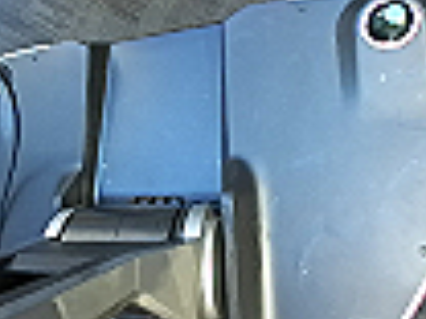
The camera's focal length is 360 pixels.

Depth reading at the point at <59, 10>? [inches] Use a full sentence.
The z-distance from the camera to the point at <59, 10> is 33.5in.
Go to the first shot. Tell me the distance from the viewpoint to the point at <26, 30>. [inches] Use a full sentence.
The distance between the camera and the point at <26, 30> comes out to 34.3in.
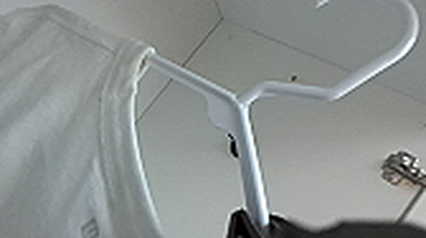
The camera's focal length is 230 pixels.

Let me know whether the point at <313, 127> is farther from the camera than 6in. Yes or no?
yes
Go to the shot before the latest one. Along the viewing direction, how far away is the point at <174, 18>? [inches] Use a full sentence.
The distance between the camera and the point at <174, 18> comes out to 30.5in.
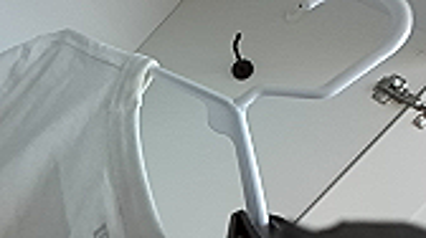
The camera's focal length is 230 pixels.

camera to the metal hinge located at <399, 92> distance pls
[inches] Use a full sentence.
The distance from the camera to the metal hinge located at <399, 92> is 12.3in.
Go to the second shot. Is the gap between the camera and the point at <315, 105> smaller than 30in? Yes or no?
yes
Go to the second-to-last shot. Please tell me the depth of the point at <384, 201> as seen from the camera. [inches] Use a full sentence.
Along the camera's viewing axis, the point at <384, 201> is 11.5in out.
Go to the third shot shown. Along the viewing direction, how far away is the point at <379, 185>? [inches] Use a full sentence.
The estimated depth of the point at <379, 185> from the camera is 11.3in.
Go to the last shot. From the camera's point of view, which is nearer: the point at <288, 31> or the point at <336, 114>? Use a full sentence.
The point at <288, 31> and the point at <336, 114> differ in depth, and the closer of them is the point at <336, 114>.
